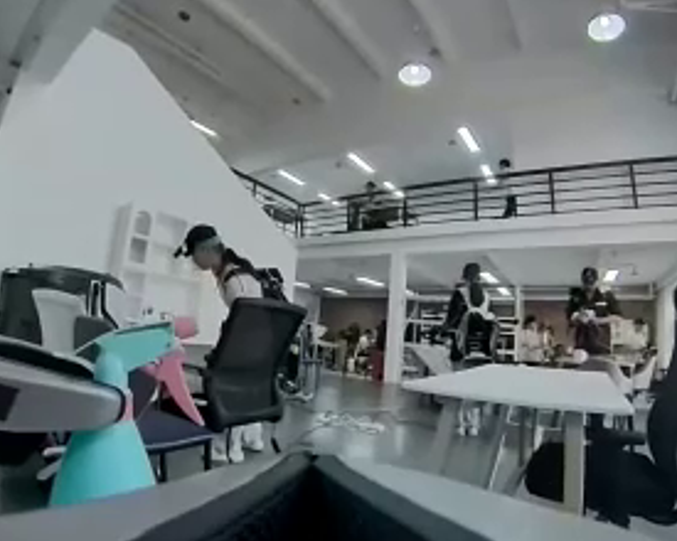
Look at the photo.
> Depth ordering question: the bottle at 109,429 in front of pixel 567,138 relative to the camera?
yes
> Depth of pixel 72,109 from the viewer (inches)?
I'd say 101.1 inches.
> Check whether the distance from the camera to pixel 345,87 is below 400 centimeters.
no
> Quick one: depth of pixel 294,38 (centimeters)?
Close to 600.9 centimeters.
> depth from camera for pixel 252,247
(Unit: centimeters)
473.5 centimeters from the camera.
